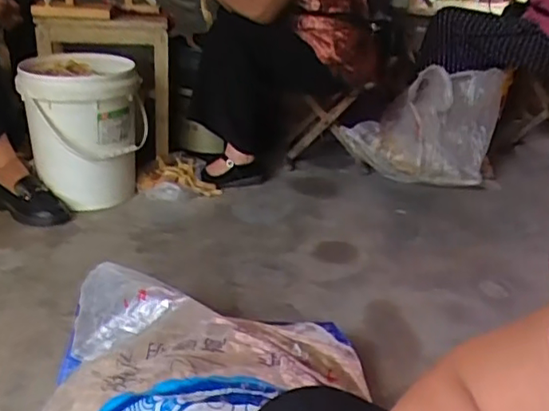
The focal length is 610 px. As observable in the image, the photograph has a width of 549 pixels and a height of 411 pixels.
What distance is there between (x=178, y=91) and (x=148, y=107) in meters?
0.104

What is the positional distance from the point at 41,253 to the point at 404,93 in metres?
1.210

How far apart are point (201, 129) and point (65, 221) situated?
48.7 cm

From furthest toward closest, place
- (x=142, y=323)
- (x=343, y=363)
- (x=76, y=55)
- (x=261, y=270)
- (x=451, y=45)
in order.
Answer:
1. (x=451, y=45)
2. (x=76, y=55)
3. (x=261, y=270)
4. (x=343, y=363)
5. (x=142, y=323)

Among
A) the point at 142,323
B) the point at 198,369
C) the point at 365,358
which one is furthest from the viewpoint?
the point at 365,358

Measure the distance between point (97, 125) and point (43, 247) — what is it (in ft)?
1.033

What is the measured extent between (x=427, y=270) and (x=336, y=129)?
2.122 ft

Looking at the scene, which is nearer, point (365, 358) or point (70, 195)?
point (365, 358)

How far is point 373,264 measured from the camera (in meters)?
1.386

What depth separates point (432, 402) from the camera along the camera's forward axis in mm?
321

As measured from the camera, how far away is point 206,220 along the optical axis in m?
1.483

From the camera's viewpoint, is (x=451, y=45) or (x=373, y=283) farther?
(x=451, y=45)

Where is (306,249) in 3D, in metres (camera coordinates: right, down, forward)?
(0.077, 0.106, 1.447)

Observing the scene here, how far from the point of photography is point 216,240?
1378 millimetres

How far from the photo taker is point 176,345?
2.350ft

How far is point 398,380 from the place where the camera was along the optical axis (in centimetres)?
107.9

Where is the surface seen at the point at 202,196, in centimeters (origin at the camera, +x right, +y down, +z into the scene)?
(-19.8, -2.5, 165.7)

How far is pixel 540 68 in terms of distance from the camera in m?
2.499

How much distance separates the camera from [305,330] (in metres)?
0.997

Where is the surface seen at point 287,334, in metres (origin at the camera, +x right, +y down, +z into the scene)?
(0.020, 0.198, 0.923)

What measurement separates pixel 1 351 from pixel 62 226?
46.9 centimetres

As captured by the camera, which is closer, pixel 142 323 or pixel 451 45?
pixel 142 323

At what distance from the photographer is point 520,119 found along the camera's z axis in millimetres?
2570
